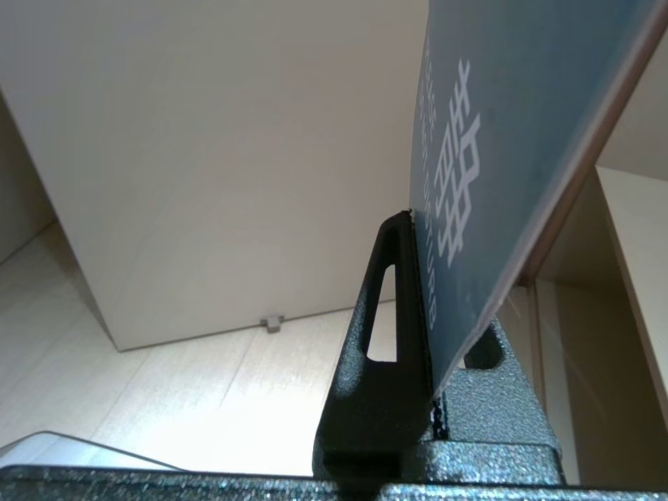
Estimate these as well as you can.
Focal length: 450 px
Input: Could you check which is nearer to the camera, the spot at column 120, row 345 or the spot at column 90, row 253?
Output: The spot at column 90, row 253
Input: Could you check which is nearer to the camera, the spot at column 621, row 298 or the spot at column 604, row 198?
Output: The spot at column 604, row 198
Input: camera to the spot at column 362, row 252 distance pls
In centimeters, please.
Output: About 93.9 cm
